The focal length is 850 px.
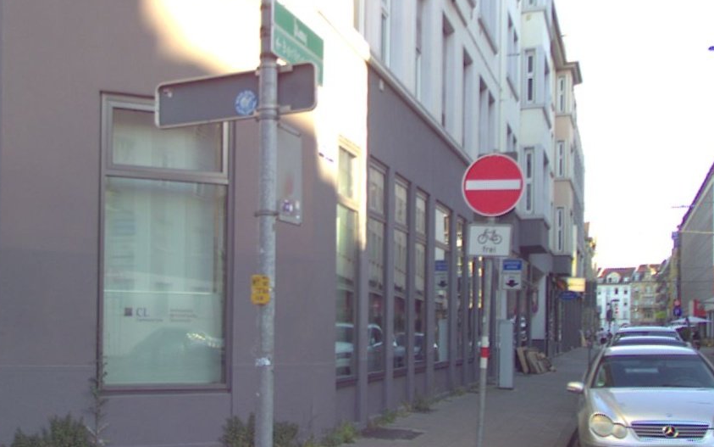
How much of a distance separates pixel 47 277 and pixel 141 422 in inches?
70.8

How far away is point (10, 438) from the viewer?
8.10 meters

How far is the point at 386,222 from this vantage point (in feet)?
43.4

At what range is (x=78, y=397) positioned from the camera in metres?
8.43

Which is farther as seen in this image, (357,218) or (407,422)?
(407,422)

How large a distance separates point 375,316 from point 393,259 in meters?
1.00

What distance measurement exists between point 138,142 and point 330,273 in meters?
2.78

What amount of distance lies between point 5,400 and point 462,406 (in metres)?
9.70

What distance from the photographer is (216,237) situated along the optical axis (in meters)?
9.88

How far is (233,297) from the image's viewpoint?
371 inches

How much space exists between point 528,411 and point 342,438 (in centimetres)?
628

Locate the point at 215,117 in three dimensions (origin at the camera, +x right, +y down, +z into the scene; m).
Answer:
(-1.12, -0.81, 6.65)

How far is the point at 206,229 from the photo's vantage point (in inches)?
386

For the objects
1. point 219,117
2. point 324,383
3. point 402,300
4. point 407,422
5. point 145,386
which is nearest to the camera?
point 219,117

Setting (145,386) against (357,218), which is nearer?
(145,386)

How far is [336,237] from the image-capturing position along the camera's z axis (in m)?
10.7

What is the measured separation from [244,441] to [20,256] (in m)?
3.12

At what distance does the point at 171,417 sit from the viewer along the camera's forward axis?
8.90 metres

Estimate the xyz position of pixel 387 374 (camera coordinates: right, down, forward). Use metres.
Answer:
(0.45, 2.25, 12.93)

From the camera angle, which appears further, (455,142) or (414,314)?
(455,142)

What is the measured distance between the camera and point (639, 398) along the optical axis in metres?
9.30

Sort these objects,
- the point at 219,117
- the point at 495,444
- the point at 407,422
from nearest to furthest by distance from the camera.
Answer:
1. the point at 219,117
2. the point at 495,444
3. the point at 407,422

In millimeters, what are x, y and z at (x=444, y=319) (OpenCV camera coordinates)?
(1801, 1972, 17974)
